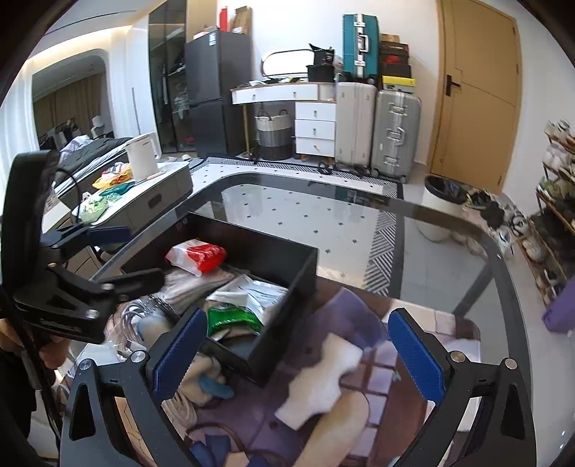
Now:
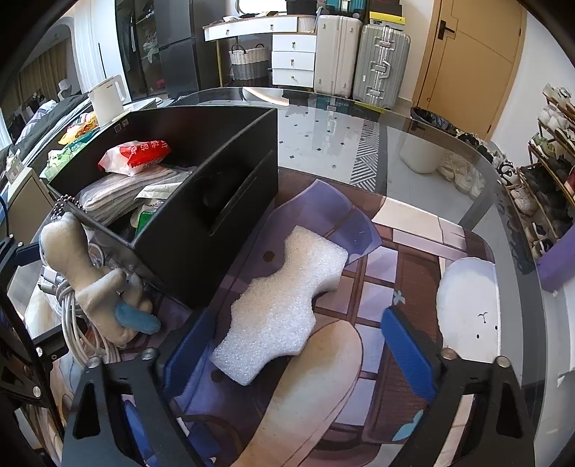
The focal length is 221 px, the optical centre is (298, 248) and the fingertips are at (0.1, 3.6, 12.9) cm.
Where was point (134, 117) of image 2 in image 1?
[192, 217]
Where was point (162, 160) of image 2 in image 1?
[221, 263]
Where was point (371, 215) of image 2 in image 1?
[381, 316]
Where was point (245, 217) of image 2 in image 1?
[294, 324]
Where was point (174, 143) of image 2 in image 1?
[229, 248]
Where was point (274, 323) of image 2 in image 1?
[315, 394]
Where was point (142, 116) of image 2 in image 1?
[199, 218]
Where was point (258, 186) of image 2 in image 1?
[304, 302]
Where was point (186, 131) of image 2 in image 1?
[242, 244]
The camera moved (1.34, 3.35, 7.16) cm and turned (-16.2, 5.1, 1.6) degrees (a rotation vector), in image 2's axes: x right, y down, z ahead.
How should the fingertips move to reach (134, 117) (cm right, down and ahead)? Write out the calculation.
In image 1: (192, 217)
Lens distortion: too large to triangulate
Estimated depth ≈ 14.8 cm
Right of the camera ≈ -16.7 cm
Down from the camera ≈ -13.5 cm
Offset = (right, down, depth) - fingertips = (-16.7, -13.5, 14.8) - (0.1, 3.6, 12.9) = (-16.8, -17.1, 1.9) cm
Between the fingers? no
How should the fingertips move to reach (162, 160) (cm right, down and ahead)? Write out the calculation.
In image 1: (221, 263)
Lens distortion: too large to triangulate
Estimated depth ≈ 18.9 cm
Right of the camera ≈ -14.4 cm
Down from the camera ≈ -9.4 cm
Offset = (right, down, depth) - fingertips = (-14.4, -9.4, 18.9) - (0.1, 3.6, 12.9) = (-14.5, -13.0, 6.0) cm
Between the fingers? no
